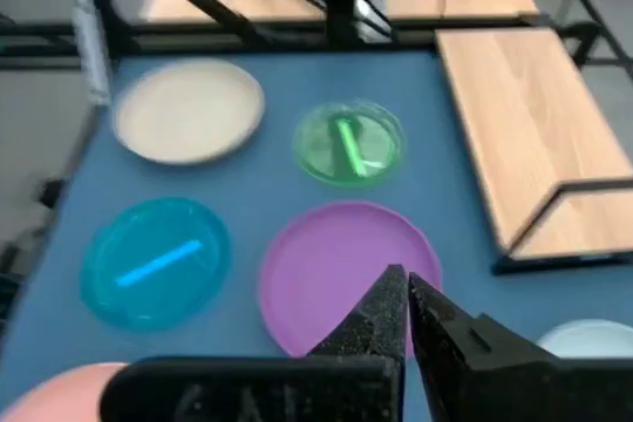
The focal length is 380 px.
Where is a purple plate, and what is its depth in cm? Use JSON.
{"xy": [334, 250], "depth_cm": 44.0}
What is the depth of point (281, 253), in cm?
42.8
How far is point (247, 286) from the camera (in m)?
0.420
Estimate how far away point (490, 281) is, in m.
0.434
